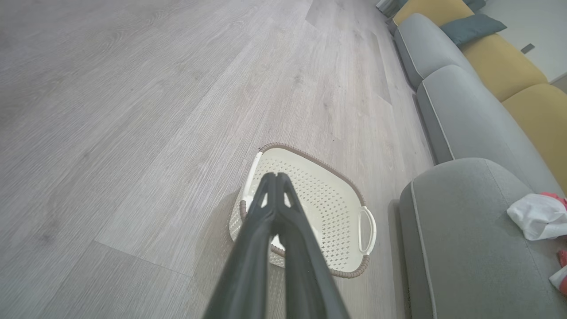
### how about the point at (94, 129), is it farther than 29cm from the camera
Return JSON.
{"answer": true}

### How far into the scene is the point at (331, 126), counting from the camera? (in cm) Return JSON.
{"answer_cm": 92.8}

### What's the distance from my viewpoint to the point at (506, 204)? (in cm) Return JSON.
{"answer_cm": 50.3}

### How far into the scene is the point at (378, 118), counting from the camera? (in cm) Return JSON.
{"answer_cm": 120.5}

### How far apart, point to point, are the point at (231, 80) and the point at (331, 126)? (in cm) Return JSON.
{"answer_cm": 44.8}

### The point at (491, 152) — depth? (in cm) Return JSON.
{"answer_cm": 97.7}

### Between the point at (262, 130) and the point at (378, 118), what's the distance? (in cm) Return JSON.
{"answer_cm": 79.2}

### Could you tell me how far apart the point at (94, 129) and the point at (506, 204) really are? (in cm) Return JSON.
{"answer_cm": 99.3}

